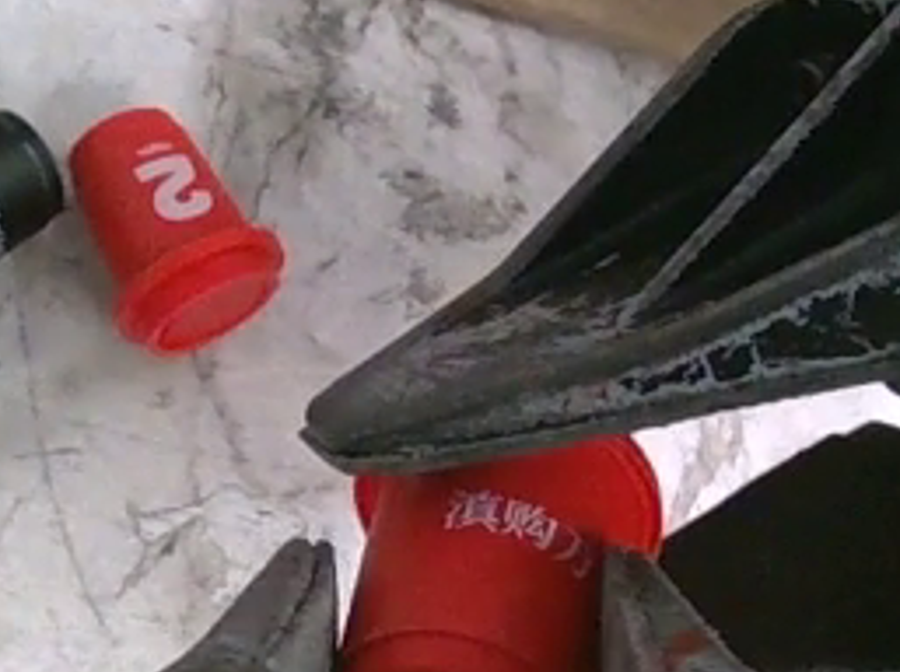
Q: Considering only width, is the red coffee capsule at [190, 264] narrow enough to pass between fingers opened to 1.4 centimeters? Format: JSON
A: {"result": false}
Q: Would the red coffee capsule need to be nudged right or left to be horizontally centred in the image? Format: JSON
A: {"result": "right"}
